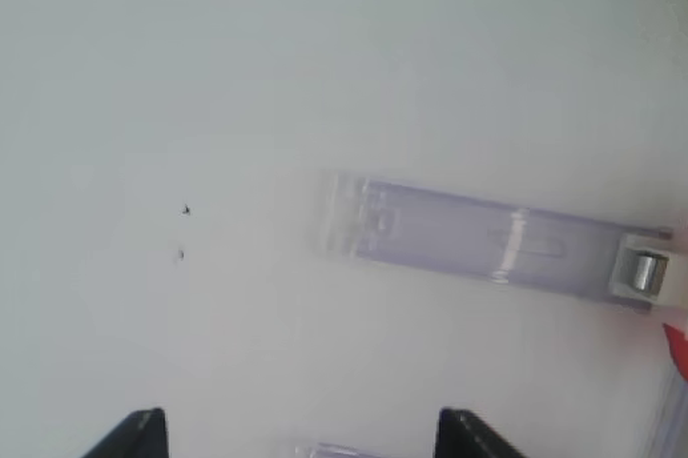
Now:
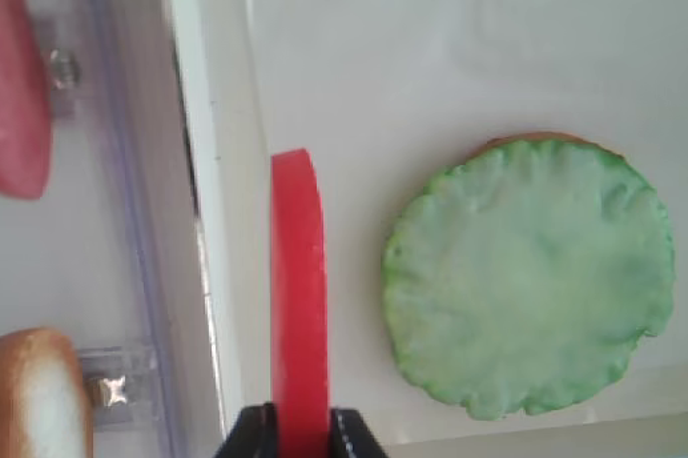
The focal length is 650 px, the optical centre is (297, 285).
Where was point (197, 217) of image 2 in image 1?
out of view
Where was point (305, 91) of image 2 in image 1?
out of view
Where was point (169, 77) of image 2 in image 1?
out of view
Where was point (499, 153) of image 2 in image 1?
out of view
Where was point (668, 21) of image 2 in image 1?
out of view
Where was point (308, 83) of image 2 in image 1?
out of view
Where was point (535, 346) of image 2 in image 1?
out of view
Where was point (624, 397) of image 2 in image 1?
out of view
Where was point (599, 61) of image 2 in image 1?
out of view
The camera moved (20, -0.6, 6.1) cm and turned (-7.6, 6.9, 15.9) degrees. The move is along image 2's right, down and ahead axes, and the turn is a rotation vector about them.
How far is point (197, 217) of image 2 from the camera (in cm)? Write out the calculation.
In image 1: out of view, so can't triangulate
Depth ≈ 25.3 cm
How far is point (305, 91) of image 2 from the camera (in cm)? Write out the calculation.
In image 1: out of view, so can't triangulate
Depth ≈ 24.3 cm
